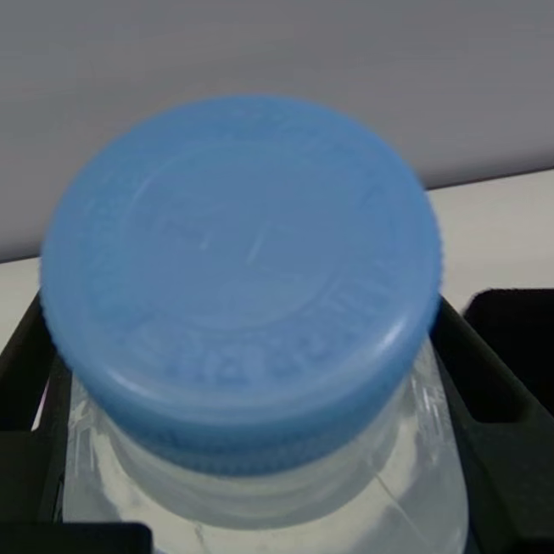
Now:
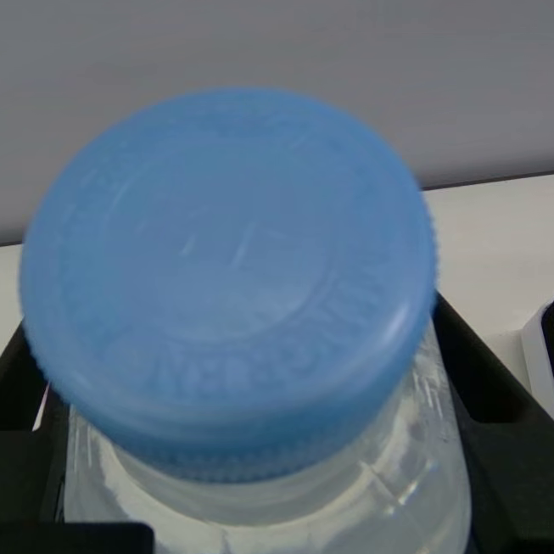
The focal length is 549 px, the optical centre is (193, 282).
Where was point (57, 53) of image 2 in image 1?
out of view
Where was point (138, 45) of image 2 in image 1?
[64, 71]
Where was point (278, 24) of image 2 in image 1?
[197, 47]
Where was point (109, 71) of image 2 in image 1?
[37, 97]
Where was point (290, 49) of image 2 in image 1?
[211, 71]
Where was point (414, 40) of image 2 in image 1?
[329, 59]
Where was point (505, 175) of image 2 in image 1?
[434, 184]
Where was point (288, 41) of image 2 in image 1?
[209, 63]
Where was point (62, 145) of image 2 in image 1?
out of view
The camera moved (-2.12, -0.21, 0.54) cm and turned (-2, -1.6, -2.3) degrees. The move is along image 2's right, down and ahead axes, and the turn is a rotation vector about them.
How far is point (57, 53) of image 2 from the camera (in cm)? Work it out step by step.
In image 1: out of view, so can't triangulate
Depth by eye ≈ 21.4 cm
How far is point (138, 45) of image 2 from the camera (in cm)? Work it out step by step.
In image 1: (64, 71)
Lens distortion: small
Corrected for the turn = (64, 71) rotated by (2, 1.6, 2.3) degrees = (87, 45)
Disparity in x = 87 - 138 = -51 px
Pixels from centre = 87 - 193 = -106 px
Depth = (focal length * move right - pixels from centre * move ahead) / disparity = (549 * (-2.12) - (-106) * 0.54) / (-51) = (-1163.88 - (-57.24)) / (-51) = -1106.64 / (-51) = 21.7 cm
